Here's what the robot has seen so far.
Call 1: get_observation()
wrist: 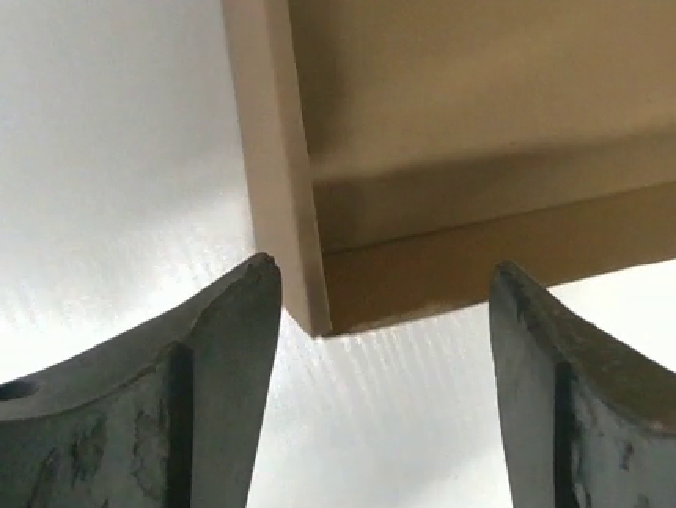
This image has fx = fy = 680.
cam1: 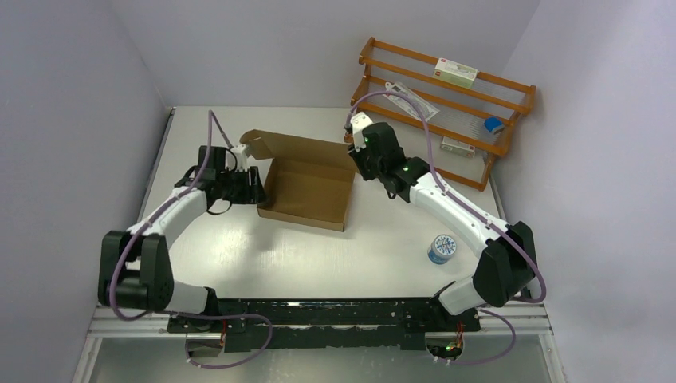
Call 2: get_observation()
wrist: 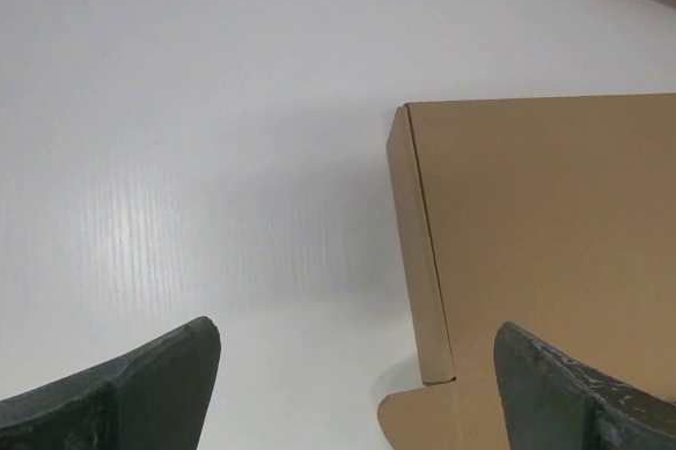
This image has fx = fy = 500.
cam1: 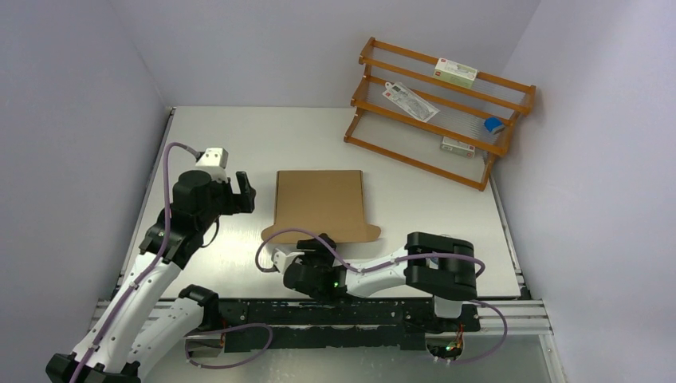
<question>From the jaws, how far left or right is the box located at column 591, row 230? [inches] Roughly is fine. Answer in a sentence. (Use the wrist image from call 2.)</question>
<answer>Relative to the jaws, the side-to-side position of the box located at column 591, row 230 is 6 inches right.</answer>
